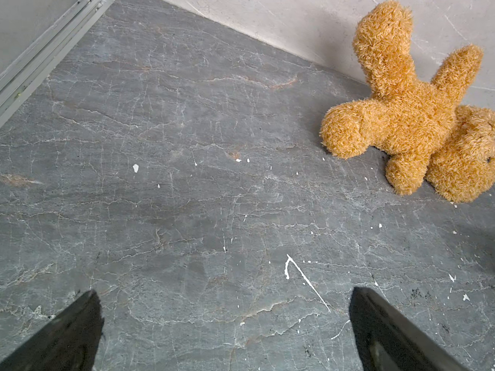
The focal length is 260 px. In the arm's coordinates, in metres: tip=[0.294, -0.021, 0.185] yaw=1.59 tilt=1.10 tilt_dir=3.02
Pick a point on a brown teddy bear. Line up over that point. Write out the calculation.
Brown teddy bear: at (472, 160)
Going straight down, the gripper lands at: (178, 335)
Gap right in the image ~ 0.376 m
Gap up in the image ~ 0.195 m
Image right, in the arm's axes = (cos(yaw), sin(yaw)) = (cos(1.59), sin(1.59)) = (-0.019, 1.000)
Image up, in the arm's axes = (-sin(yaw), cos(yaw)) = (-1.000, -0.019)
Move = gap right * image right + gap up * image up = 0.376 * (-0.019, 1.000) + 0.195 * (-1.000, -0.019) = (-0.202, 0.372) m
New position = tip + move = (0.294, -0.021) + (-0.202, 0.372) = (0.092, 0.351) m
Distance to move = sqrt((-0.202)**2 + 0.372**2) = 0.423 m
Already lined up (within 0.02 m)? 0.423 >= 0.02, so no
